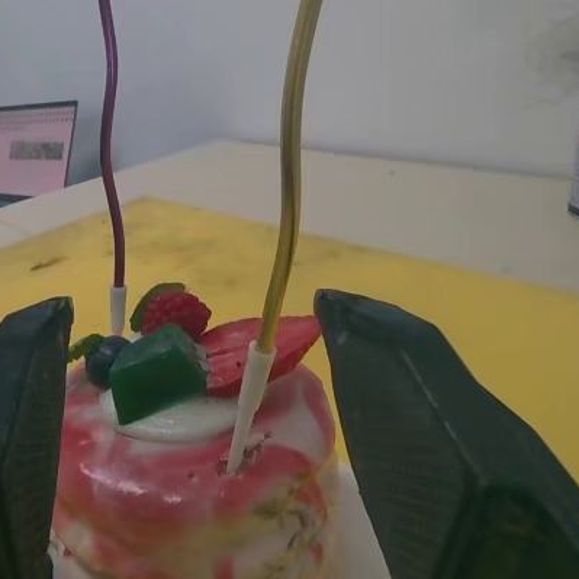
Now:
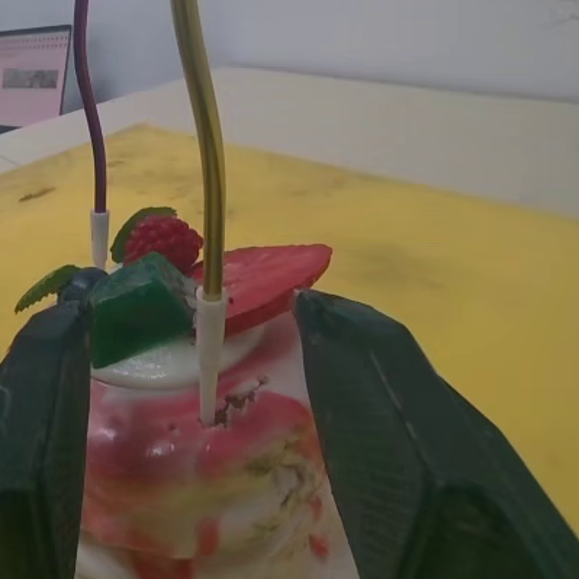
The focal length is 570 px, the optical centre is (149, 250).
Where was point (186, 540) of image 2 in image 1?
out of view
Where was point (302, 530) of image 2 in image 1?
[306, 574]
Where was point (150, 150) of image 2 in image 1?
[154, 221]
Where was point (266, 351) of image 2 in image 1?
[270, 409]
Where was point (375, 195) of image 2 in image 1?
[368, 265]
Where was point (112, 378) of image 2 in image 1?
[136, 432]
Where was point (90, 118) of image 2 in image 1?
[113, 204]
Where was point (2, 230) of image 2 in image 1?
[15, 297]
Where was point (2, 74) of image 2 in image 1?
[9, 146]
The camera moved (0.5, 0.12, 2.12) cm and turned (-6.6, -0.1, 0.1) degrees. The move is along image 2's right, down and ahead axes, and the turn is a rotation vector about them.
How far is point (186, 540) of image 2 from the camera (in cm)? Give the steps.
Same point in image 1: out of view, so can't triangulate
Depth by eye ~ 11.1 cm
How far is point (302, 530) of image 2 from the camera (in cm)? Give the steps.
Same point in image 1: (306, 574)
Lens distortion: small
Corrected for the turn = (306, 574) rotated by (6.6, 0.1, -0.1) degrees = (299, 492)
Parallax in y = 492 - 530 = -38 px
Pixels from centre = 492 - 250 = 242 px
Depth = (focal length * move down - pixels from centre * move ahead) / parallax = (570 * 0.12 - 242 * 2.12) / (-38) = (68.4 - 513.04) / (-38) = -444.64 / (-38) = 11.7 cm
